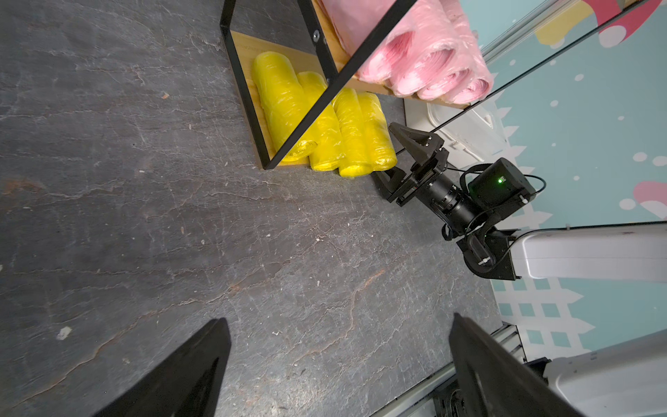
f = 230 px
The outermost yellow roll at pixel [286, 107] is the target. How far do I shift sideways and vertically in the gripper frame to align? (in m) Shift 0.061 meters left and 0.056 meters up.
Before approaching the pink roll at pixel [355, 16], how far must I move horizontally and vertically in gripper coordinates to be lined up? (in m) Shift 0.013 meters right and 0.122 meters up.
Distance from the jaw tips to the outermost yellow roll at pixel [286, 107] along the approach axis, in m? Still 0.241 meters.
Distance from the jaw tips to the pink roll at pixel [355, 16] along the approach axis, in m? About 0.133 meters.
